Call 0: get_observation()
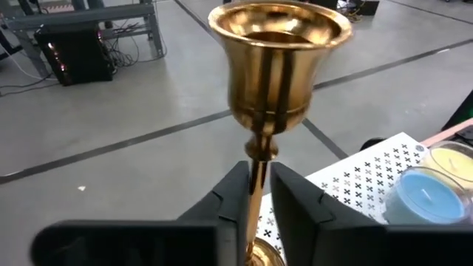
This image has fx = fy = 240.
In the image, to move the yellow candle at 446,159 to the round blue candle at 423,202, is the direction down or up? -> down
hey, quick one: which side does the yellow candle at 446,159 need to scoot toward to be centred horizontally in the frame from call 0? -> left
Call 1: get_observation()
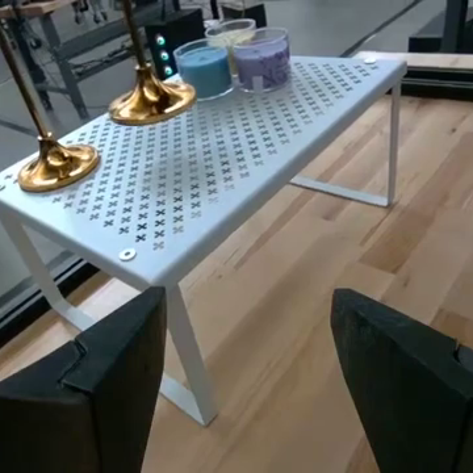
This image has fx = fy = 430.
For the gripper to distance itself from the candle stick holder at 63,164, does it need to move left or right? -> right
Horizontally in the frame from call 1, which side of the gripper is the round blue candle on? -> left
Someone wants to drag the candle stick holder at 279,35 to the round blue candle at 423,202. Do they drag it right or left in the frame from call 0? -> right
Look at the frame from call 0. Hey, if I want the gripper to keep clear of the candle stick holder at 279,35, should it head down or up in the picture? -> down
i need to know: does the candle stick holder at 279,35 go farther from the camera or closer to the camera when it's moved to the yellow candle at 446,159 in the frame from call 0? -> farther
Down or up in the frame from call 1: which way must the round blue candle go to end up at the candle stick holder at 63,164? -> down
